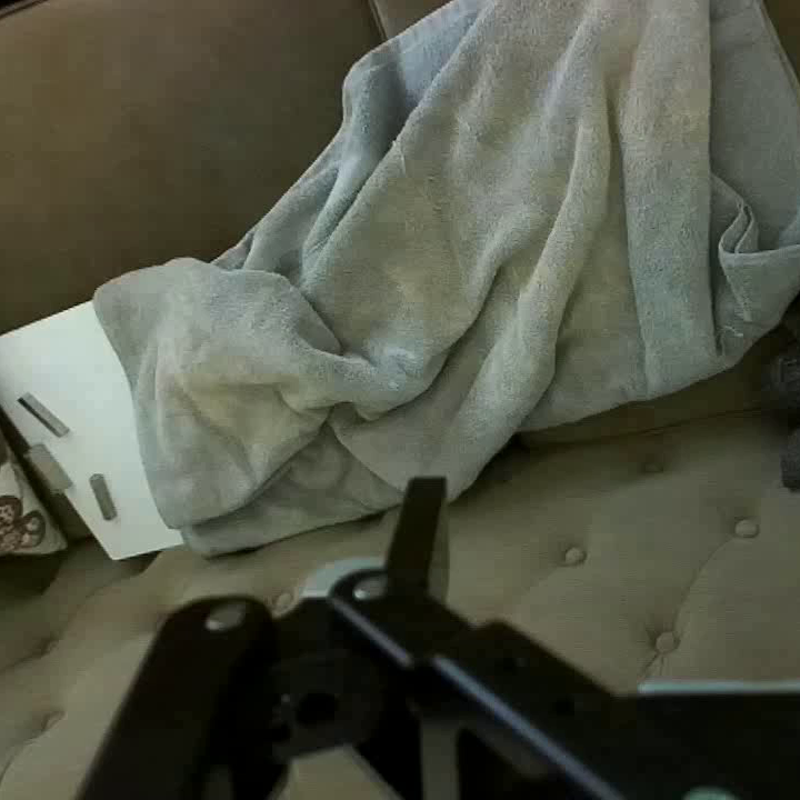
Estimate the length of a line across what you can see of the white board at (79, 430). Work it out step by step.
Physical span: about 29.8 cm
Endpoints: (28, 324), (139, 555)
Span in the image = sqrt((139 - 28)^2 + (555 - 324)^2) = 256 px
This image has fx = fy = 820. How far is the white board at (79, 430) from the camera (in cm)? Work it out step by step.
Distance from the camera = focal length * physical span / span in the image = 820 * 29.8 / 256 = 95.5 cm
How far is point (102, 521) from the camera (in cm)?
98.6
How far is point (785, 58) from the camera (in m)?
0.65
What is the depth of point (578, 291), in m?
0.76
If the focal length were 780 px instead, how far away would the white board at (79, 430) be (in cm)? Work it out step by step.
Distance from the camera = focal length * physical span / span in the image = 780 * 29.8 / 256 = 90.8 cm
